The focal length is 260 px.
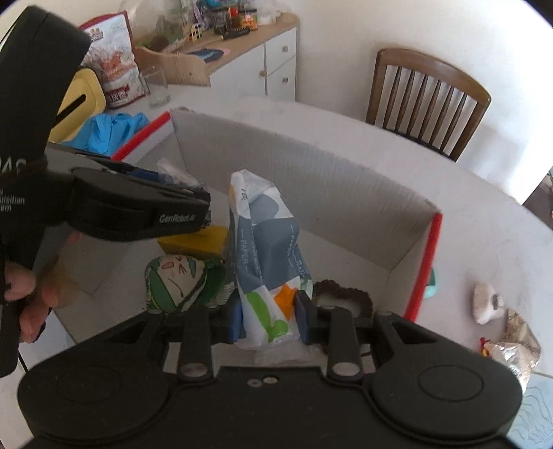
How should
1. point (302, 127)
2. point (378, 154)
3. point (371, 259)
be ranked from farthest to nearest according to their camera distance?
point (302, 127) > point (378, 154) > point (371, 259)

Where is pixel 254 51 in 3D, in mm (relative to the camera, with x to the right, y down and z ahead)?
(-47, -524, 594)

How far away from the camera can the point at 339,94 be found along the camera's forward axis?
95.9cm

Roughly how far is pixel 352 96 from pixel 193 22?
700 mm

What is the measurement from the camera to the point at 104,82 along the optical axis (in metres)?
0.394

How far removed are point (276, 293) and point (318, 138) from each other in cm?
29.8

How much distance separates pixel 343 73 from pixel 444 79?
416 millimetres

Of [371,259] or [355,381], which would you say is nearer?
[355,381]

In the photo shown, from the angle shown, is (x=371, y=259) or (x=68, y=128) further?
(x=68, y=128)

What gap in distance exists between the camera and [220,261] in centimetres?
24.0

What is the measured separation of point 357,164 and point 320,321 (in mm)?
129

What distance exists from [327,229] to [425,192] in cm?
17.5

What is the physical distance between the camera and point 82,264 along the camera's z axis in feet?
0.700

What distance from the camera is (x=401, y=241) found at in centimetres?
20.7

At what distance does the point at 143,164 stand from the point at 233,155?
0.313 feet

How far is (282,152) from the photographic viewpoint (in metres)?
0.213

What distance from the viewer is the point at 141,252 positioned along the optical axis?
0.887 feet

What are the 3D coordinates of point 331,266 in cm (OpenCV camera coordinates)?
(6.1, 3.1, 25.6)

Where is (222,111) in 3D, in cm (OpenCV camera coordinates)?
(-8.6, -22.0, 41.4)

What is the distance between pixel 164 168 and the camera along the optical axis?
0.205 m

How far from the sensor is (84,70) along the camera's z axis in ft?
1.060

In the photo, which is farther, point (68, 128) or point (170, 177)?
point (68, 128)

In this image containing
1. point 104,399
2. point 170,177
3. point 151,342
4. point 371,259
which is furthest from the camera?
point 371,259
